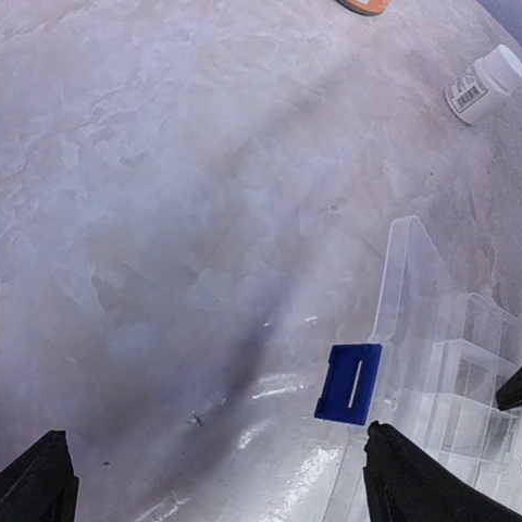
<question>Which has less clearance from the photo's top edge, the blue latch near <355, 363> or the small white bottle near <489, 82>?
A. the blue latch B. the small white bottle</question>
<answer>B</answer>
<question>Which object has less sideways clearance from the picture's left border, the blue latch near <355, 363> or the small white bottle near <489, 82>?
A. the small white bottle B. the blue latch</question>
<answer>B</answer>
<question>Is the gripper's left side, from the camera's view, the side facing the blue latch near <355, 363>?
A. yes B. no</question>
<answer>B</answer>
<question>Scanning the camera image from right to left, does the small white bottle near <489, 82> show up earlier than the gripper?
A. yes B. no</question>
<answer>A</answer>
